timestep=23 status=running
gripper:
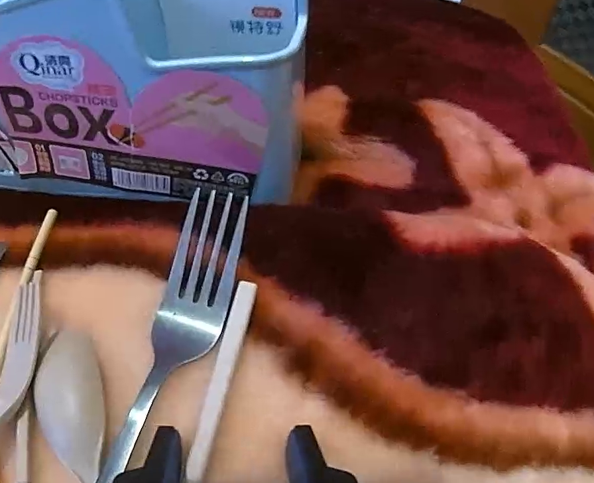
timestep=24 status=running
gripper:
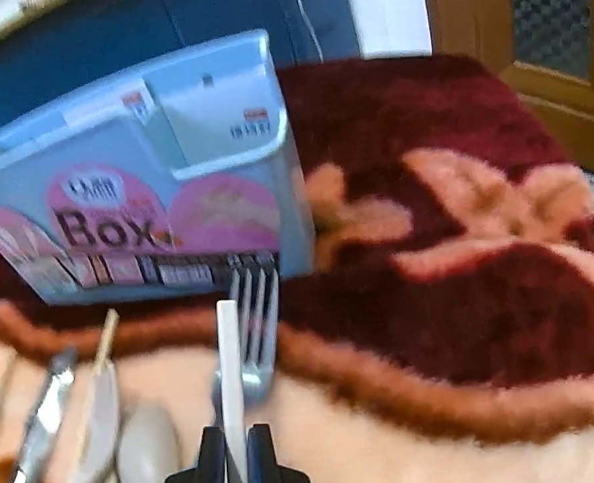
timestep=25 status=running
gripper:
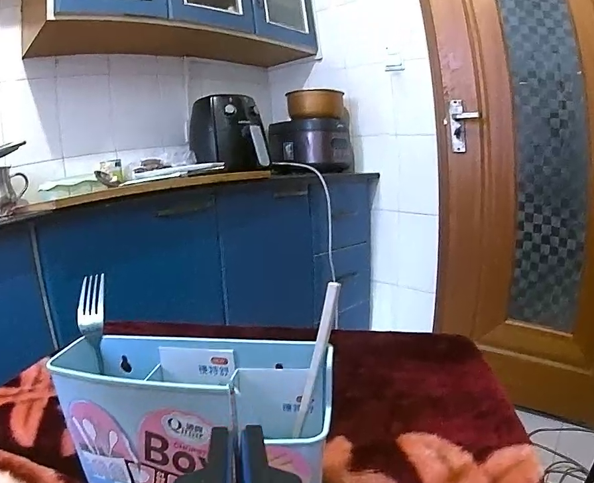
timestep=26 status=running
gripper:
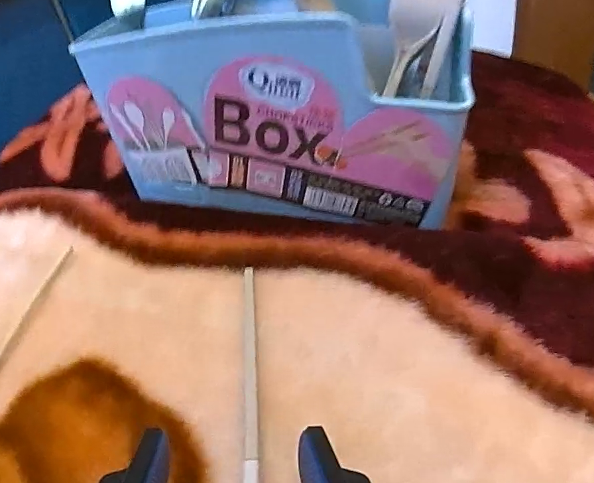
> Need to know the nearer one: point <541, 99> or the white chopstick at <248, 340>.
The white chopstick at <248, 340>.
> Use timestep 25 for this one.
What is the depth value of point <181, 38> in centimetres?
125.1 centimeters.
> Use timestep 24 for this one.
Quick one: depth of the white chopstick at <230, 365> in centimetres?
11.9 centimeters.
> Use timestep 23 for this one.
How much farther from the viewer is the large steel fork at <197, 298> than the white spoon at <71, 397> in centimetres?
2.8 centimeters.
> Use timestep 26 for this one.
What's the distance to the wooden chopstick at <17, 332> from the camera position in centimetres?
17.3 centimeters.
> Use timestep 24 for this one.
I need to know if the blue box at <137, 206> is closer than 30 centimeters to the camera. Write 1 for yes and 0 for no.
1
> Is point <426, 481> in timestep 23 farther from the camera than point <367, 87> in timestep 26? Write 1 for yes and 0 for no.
0
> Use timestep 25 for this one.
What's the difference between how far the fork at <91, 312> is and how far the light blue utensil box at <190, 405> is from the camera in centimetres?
7.3 centimeters.
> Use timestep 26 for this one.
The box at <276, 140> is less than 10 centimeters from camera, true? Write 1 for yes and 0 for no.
0
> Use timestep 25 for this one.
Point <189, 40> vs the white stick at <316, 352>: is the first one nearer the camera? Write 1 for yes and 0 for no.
0
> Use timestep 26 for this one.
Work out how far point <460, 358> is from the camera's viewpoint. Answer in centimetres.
14.8 centimeters.
